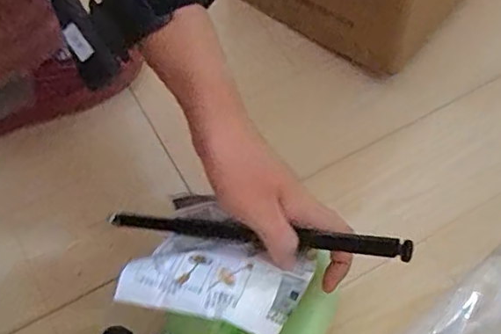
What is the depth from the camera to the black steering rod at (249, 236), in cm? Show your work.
Opposite edges: (111, 217), (412, 251)
Actual size across the line of sight ≈ 23.3 cm
Size in pixels = √((412 − 111)² + (251 − 217)²) = 303 px
Focal length ≈ 570 px
Depth = focal length × actual size / size in pixels = 570 × 23.3 / 303 = 43.8 cm
